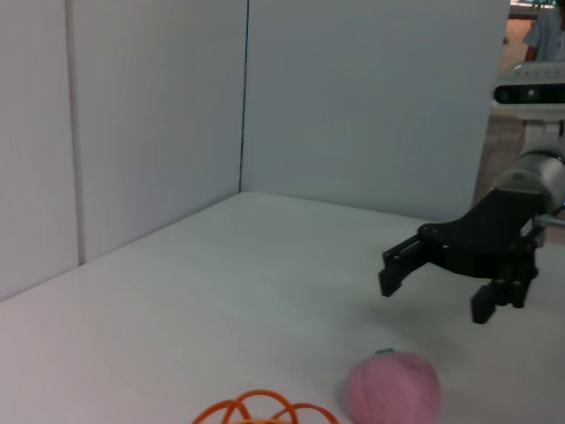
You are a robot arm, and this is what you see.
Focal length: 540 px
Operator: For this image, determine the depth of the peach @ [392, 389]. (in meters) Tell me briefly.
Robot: Maybe 0.371 m.
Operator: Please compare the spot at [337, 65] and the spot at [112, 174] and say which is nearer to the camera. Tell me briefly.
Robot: The spot at [112, 174], I think.
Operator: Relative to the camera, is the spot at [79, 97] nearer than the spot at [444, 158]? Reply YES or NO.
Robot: YES.
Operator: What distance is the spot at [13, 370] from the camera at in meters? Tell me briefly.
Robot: 0.438 m, roughly.
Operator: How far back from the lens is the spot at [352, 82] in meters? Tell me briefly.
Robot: Depth: 0.875 m.
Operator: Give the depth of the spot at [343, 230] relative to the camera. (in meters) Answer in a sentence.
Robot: It's 0.812 m away.
